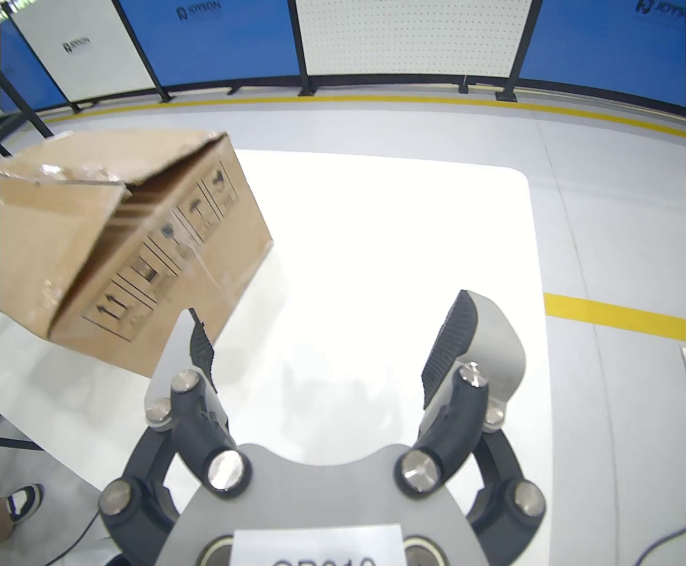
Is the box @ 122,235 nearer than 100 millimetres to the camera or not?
no

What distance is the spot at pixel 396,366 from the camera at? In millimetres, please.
275 millimetres

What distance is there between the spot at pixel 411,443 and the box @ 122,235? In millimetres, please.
304 millimetres

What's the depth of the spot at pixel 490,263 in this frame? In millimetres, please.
329 millimetres

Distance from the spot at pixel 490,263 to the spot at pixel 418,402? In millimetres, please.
197 millimetres

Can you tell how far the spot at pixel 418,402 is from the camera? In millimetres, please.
253 millimetres

